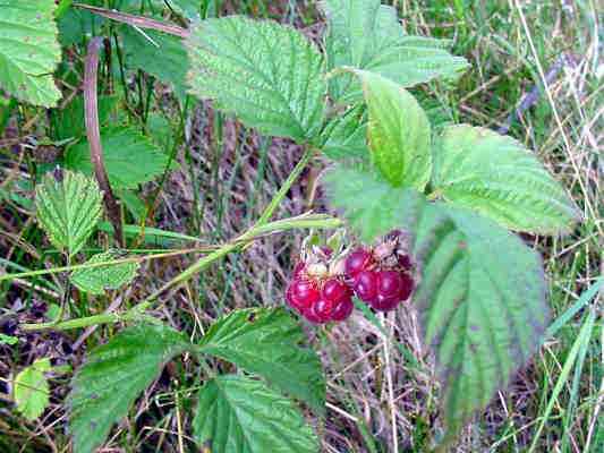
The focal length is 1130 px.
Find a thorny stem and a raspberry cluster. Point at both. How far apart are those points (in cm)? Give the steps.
Thorny stem: pixel (95, 136), depth ≈ 28.5 cm
Raspberry cluster: pixel (351, 279), depth ≈ 24.3 cm
Gap in the image plane ≈ 7.1 cm
Depth gap = 28.5 − 24.3 = 4.2 cm
Distance = √(gap in the image plane² + depth gap²) = √(7.1² + 4.2²) = 8.2 cm
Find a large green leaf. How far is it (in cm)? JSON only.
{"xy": [476, 306], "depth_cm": 19.9}
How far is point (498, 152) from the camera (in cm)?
23.2
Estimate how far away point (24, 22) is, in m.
0.283
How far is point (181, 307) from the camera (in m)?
0.373
